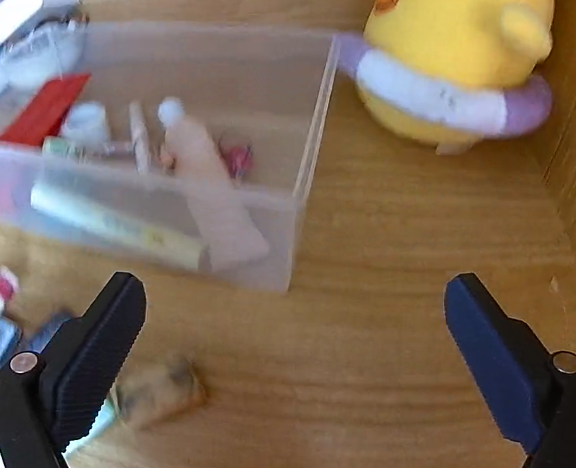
* **the yellow plush chick seen at (463,20) or the surface at (243,63) in front:** The yellow plush chick seen at (463,20).
* **distance from camera to the surface at (276,61):** 10.4 inches.
* **the surface at (146,370) distance from lens:** 6.4 inches.
* **the surface at (332,250) depth (from camera):** 8.7 inches.
* **depth to the surface at (112,435):** 6.0 inches.
* **depth at the surface at (310,64):** 10.3 inches.
